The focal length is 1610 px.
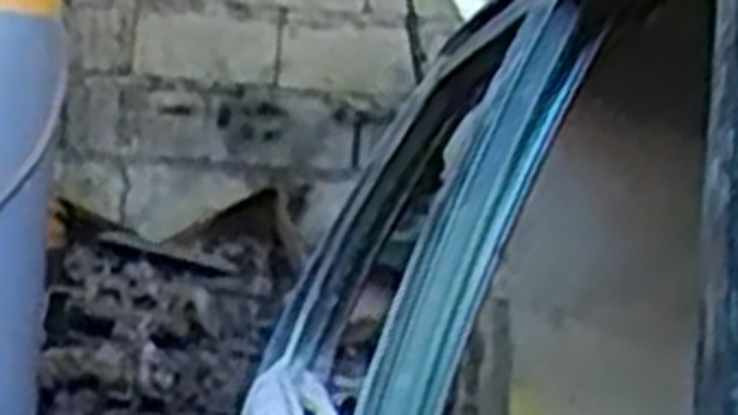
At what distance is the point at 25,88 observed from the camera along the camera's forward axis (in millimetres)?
1744

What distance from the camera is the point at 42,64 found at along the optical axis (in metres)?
1.74

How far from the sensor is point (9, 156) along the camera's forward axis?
1754 millimetres

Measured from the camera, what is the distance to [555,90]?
3.489ft

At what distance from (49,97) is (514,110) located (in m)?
0.84

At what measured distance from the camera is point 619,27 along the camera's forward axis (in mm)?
1277

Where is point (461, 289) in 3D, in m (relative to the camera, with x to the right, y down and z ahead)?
(0.063, 0.056, 1.118)

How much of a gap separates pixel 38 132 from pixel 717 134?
131.7 centimetres

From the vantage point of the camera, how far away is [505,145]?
1076mm

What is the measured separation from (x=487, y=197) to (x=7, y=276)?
86.3 centimetres

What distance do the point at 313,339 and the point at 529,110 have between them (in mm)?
920

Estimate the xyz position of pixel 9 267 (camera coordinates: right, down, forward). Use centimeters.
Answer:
(-40.7, 6.9, 181.2)

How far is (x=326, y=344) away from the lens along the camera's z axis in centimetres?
190.9

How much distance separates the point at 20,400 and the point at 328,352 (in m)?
0.36

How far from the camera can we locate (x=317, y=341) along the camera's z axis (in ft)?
6.32

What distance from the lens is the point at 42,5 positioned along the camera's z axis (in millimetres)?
1762

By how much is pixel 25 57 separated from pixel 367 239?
0.43 m

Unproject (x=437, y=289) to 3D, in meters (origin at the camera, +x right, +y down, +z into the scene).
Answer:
(0.048, 0.057, 1.144)
